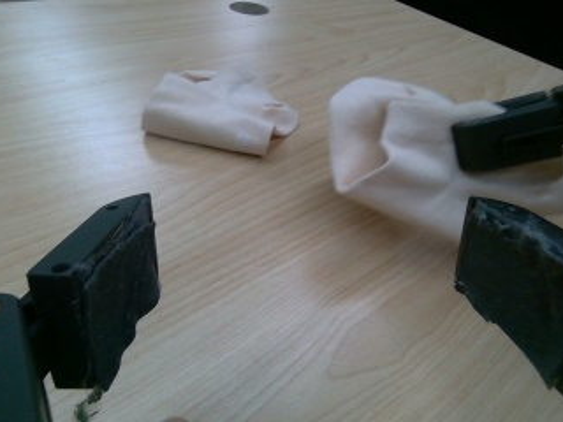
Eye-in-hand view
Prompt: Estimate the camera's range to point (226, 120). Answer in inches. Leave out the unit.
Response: 9

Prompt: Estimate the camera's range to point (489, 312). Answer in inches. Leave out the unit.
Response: 3

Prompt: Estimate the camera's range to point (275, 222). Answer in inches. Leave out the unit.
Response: 8

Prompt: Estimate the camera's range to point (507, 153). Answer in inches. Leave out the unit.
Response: 7

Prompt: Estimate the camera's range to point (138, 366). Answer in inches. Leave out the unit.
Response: 6

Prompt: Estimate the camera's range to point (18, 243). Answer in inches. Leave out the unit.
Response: 7

